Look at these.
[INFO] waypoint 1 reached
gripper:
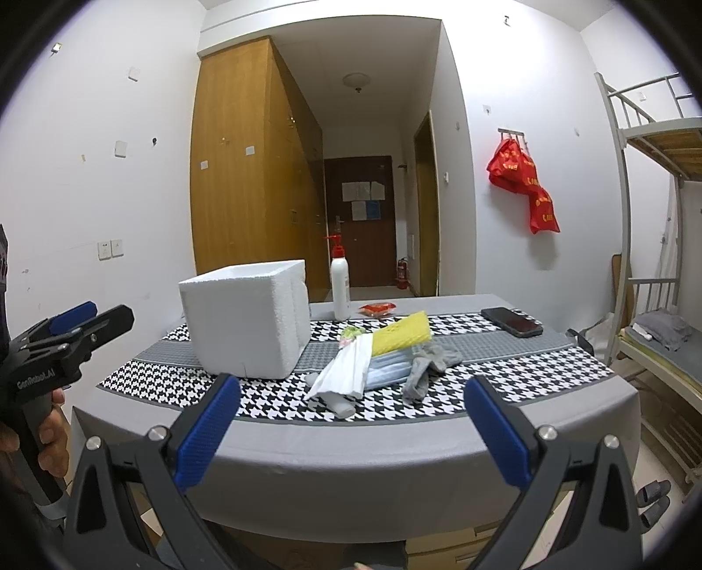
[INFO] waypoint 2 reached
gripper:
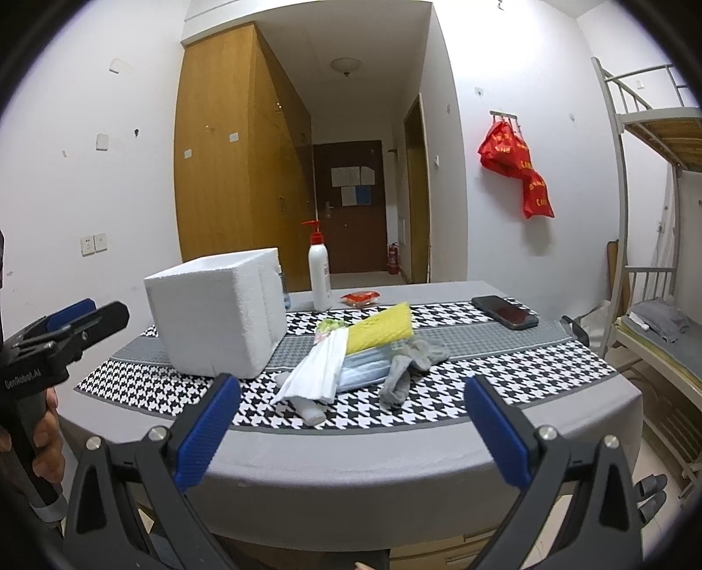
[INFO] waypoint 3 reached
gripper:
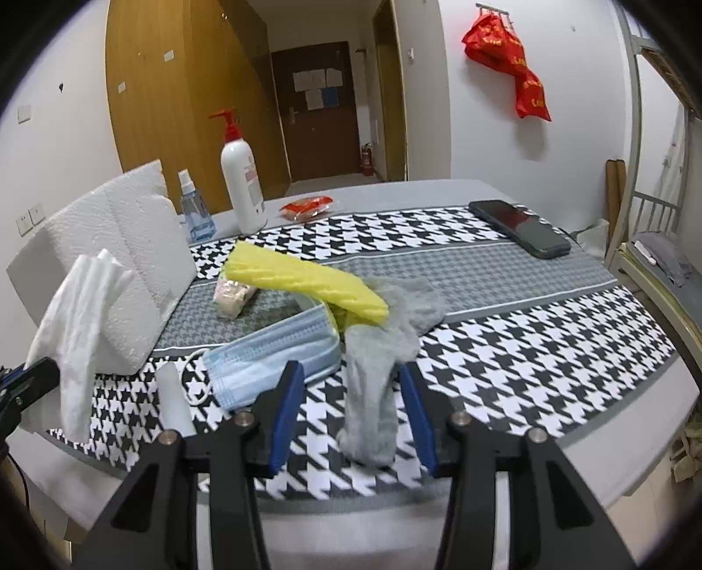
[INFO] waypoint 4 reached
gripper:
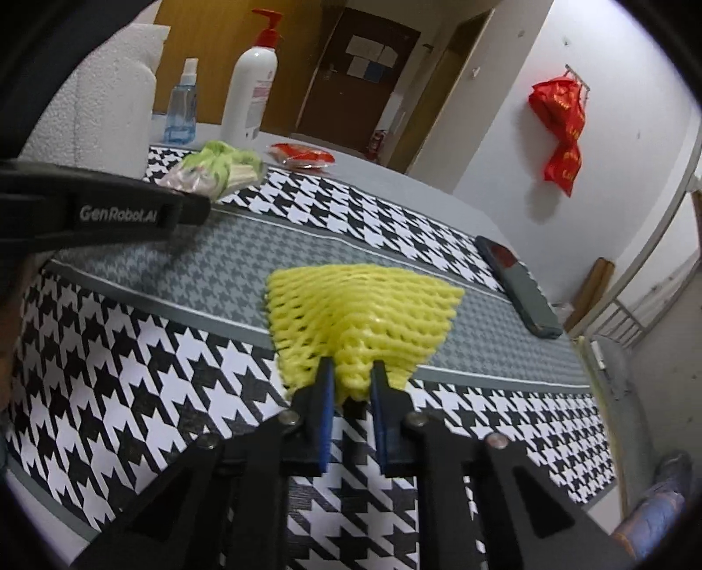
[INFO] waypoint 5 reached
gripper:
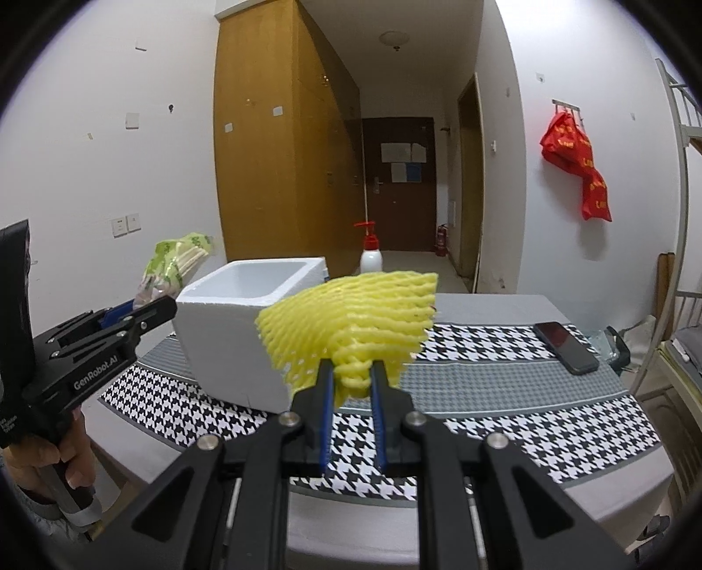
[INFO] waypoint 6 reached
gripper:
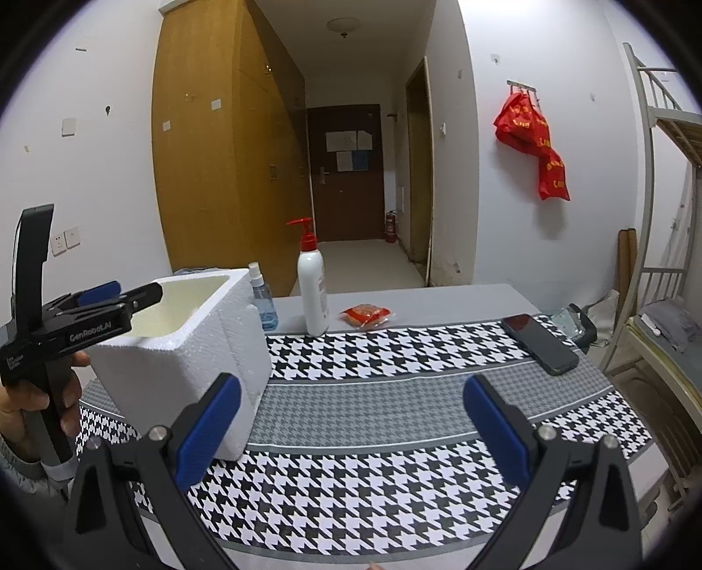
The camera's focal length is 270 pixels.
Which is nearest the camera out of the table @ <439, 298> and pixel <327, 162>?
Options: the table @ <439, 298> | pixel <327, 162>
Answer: the table @ <439, 298>
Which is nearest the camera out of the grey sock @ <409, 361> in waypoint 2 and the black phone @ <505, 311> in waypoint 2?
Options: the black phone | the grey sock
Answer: the grey sock
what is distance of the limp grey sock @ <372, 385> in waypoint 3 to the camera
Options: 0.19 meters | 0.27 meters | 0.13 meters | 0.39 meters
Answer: 0.13 meters
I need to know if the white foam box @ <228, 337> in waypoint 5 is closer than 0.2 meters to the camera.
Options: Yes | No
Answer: No
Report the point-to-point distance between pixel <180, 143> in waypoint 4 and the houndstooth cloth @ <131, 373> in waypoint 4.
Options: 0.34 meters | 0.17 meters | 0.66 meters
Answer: 0.34 meters
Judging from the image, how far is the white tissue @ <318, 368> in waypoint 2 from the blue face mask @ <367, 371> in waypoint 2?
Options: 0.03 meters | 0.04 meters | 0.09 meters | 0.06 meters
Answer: 0.06 meters
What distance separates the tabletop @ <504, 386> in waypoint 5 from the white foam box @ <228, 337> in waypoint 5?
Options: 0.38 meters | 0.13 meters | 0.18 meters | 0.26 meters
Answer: 0.38 meters
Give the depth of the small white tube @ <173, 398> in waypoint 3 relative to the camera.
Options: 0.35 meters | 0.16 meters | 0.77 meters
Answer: 0.16 meters
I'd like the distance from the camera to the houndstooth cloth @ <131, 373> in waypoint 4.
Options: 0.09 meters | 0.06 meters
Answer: 0.09 meters
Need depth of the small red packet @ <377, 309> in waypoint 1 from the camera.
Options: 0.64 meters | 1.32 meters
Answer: 0.64 meters
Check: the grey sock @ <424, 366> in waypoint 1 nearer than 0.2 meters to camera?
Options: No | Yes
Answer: No
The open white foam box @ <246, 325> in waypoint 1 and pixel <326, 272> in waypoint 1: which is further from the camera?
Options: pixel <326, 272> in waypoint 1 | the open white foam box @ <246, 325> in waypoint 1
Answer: pixel <326, 272> in waypoint 1
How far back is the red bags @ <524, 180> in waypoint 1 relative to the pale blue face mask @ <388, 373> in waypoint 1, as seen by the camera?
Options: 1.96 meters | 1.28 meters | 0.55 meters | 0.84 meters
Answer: 0.84 meters
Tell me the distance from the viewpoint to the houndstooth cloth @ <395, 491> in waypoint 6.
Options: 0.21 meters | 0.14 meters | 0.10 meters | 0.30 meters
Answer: 0.21 meters
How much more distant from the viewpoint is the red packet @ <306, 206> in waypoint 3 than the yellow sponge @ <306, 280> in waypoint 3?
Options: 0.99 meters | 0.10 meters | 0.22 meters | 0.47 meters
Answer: 0.22 meters
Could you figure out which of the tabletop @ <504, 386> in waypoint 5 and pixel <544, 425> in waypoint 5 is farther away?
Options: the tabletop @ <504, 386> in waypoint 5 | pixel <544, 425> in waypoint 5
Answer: the tabletop @ <504, 386> in waypoint 5
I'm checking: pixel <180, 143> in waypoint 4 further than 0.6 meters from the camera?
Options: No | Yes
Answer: No
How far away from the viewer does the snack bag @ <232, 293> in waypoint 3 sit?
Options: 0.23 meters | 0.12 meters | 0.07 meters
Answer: 0.23 meters
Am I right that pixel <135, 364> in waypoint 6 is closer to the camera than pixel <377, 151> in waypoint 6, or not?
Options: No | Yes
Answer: Yes
